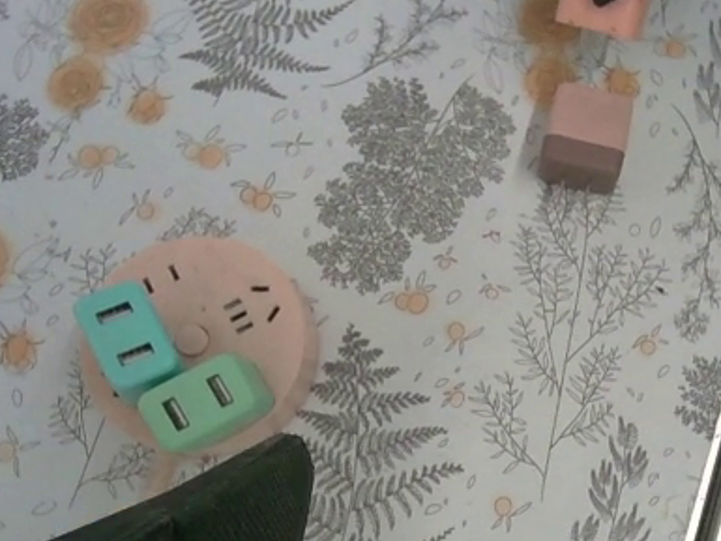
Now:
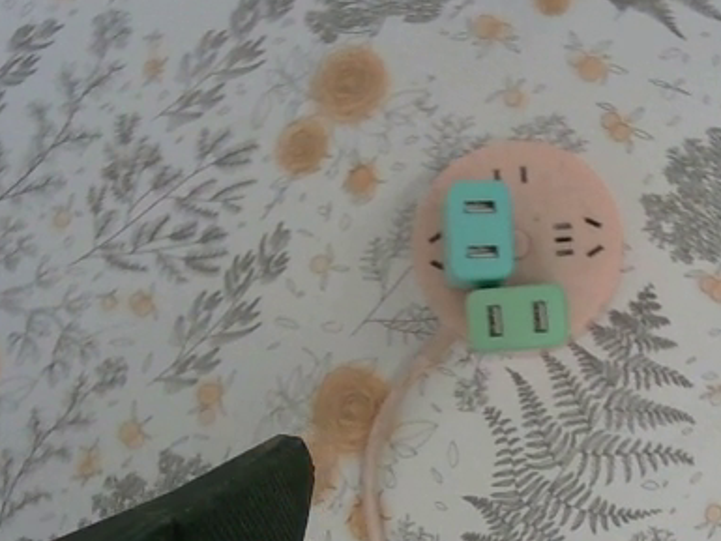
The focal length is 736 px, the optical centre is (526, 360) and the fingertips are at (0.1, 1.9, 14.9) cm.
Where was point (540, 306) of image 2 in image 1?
[215, 380]
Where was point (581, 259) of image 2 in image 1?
[263, 327]
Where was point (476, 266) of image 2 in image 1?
[135, 370]
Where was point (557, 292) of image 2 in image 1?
[229, 361]
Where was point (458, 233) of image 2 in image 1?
[102, 347]
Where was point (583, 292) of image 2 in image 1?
[280, 357]
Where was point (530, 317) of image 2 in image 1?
[210, 395]
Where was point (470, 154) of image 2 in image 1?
[116, 276]
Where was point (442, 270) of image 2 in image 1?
[119, 394]
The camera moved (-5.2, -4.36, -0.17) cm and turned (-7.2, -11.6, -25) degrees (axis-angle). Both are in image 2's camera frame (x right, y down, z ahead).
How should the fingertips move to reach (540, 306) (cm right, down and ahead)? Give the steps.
Same point in image 1: (215, 380)
Lens distortion: small
With the camera's turn undone = (215, 380) rotated by (7.2, 11.6, 25) degrees = (410, 195)
Disparity in x = 410 - 540 = -130 px
Pixels from centre = 410 - 526 = -116 px
Depth = (focal length * move right - pixels from centre * move ahead) / disparity = (736 * (-5.2) - (-116) * (-0.17)) / (-130) = (-3827.2 - 19.72) / (-130) = -3846.92 / (-130) = 29.6 cm
Right of the camera = (x - centre x) * depth / focal length = (540 - 526) * 29.6 / 736 = 0.6 cm
Down from the camera = (y - centre y) * depth / focal length = (306 - 360) * 29.6 / 736 = -2.2 cm
From the fingertips = (right, down, depth) - fingertips = (0.6, -2.2, 29.6) - (0.1, 1.9, 14.9) = (0.5, -4.1, 14.7) cm
Would the fingertips close on that exact spot? no
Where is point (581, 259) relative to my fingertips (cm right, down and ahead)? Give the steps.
Same point in image 1: (263, 327)
Lens distortion: small
With the camera's turn undone = (263, 327) rotated by (7.2, 11.6, 25) degrees = (470, 165)
Disparity in x = 470 - 581 = -111 px
Pixels from centre = 470 - 526 = -56 px
Depth = (focal length * move right - pixels from centre * move ahead) / disparity = (736 * (-5.2) - (-56) * (-0.17)) / (-111) = (-3827.2 - 9.52) / (-111) = -3836.72 / (-111) = 34.6 cm
Right of the camera = (x - centre x) * depth / focal length = (581 - 526) * 34.6 / 736 = 2.6 cm
Down from the camera = (y - centre y) * depth / focal length = (259 - 360) * 34.6 / 736 = -4.7 cm
From the fingertips = (right, down, depth) - fingertips = (2.6, -4.7, 34.6) - (0.1, 1.9, 14.9) = (2.5, -6.6, 19.7) cm
Would the fingertips close on that exact spot? no
